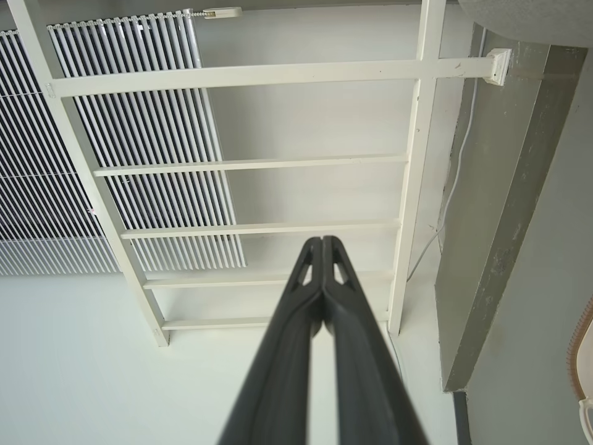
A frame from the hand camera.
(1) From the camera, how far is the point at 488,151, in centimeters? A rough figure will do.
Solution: About 67 centimeters.
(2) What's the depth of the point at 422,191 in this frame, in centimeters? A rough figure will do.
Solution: It's 99 centimeters away.
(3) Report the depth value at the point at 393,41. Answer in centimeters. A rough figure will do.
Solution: Its depth is about 81 centimeters.
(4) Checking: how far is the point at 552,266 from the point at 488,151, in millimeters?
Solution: About 282 millimeters, straight-line.
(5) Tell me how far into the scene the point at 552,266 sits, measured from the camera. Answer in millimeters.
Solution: The point at 552,266 sits about 581 millimeters away.
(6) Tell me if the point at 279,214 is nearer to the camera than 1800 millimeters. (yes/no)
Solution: Yes.
